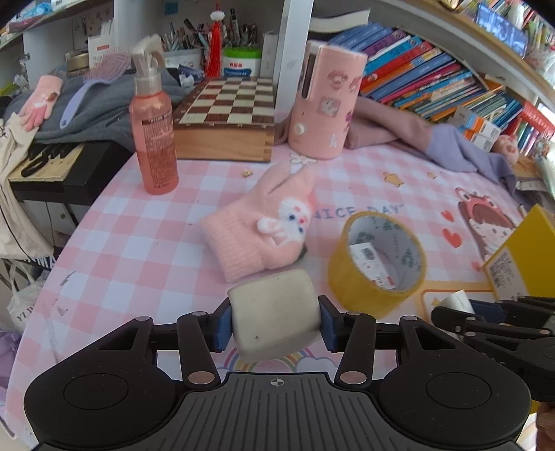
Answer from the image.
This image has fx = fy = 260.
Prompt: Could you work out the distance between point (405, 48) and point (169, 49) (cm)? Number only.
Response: 56.5

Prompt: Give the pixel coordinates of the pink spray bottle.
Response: (154, 138)

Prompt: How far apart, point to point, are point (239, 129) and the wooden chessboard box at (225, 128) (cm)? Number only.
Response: 1.6

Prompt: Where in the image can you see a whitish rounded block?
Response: (272, 305)

